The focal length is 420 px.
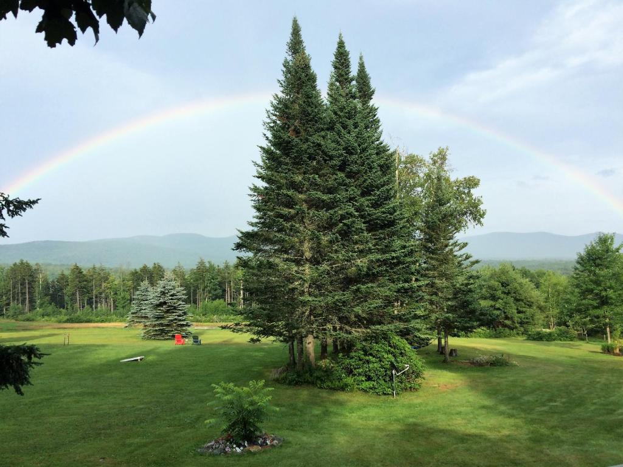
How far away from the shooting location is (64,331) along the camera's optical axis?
191 feet

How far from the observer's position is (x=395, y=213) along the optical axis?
87.0 ft

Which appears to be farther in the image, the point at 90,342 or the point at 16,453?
the point at 90,342

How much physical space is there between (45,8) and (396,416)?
17.8 metres

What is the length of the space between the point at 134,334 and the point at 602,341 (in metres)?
62.4

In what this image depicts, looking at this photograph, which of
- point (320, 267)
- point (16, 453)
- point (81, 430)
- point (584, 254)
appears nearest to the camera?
point (16, 453)

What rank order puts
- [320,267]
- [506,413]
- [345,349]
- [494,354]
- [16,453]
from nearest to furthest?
[16,453] → [506,413] → [320,267] → [345,349] → [494,354]

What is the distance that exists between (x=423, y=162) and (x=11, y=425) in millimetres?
37170

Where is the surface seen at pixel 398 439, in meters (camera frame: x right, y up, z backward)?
(2.87, -6.83, -13.80)

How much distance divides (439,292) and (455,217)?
6737 mm

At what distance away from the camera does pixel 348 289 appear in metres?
23.2

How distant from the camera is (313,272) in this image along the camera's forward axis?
2198 centimetres

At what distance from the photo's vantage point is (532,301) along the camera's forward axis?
58.9m

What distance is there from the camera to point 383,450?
12672 millimetres

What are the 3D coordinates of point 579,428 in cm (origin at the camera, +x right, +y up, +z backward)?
(967, -706, -1507)

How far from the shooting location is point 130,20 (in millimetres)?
2213

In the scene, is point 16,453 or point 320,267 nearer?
point 16,453

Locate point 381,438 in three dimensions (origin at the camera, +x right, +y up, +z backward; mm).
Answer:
(2333, -6855, -13984)

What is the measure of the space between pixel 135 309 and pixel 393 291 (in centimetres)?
5194

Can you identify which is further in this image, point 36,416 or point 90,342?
point 90,342

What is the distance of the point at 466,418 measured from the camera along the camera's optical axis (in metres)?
16.7

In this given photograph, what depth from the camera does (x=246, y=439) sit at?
1252 cm

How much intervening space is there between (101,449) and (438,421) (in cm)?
1191
